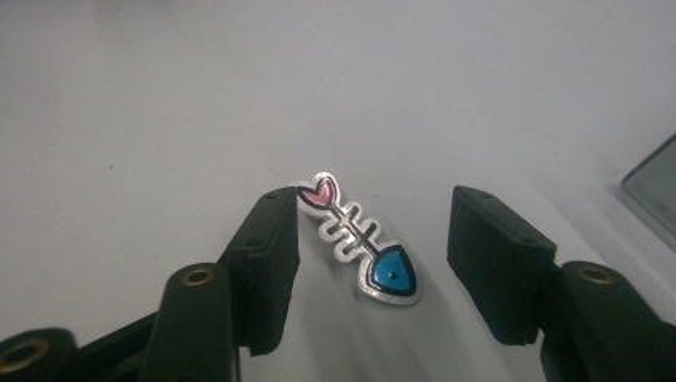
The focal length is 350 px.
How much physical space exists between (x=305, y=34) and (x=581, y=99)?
14.6 cm

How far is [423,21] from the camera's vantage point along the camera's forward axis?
0.20m

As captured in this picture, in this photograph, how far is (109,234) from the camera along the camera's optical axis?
0.405 ft

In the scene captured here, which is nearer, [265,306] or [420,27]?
[265,306]

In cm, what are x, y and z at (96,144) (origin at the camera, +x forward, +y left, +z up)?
(14.6, 10.2, 2.0)

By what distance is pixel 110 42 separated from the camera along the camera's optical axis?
0.18 meters

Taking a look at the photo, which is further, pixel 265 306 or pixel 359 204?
pixel 359 204

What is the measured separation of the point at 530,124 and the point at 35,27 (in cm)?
26.4

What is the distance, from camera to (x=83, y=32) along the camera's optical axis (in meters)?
0.19

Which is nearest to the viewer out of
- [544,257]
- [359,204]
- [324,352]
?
[544,257]

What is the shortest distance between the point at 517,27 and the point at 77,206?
23.9 cm

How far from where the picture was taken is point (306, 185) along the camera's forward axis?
0.445ft

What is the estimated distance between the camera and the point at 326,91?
0.17 m

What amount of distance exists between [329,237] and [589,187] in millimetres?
108

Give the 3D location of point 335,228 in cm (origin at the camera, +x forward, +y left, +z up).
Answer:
(12.6, 0.1, -1.4)

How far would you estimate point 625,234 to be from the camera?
0.420 feet

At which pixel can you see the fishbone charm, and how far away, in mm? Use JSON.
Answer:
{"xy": [356, 236], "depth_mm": 125}

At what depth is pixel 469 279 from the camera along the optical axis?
0.09 meters
